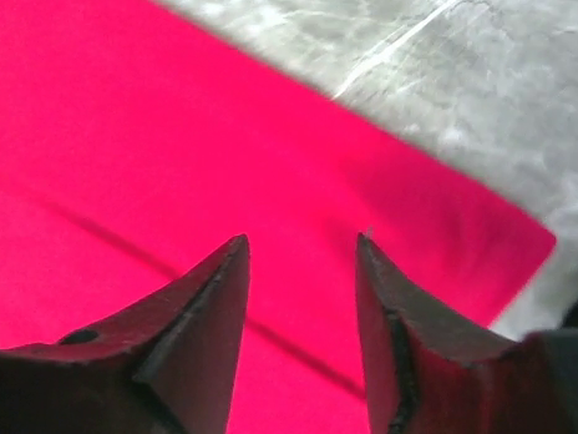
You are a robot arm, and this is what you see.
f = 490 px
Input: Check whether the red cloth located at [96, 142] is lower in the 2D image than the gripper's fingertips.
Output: no
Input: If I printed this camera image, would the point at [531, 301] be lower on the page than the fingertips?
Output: yes
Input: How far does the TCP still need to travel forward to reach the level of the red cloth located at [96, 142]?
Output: 2.5 in
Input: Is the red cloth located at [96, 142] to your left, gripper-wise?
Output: yes
